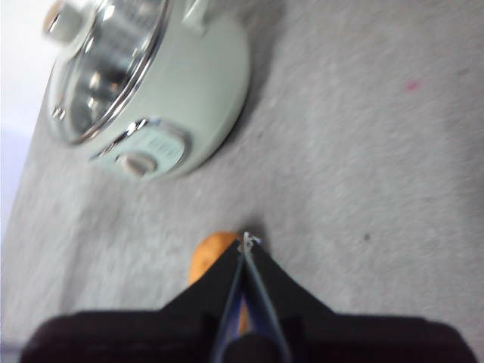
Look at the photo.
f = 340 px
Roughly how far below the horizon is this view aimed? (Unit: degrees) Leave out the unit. 45
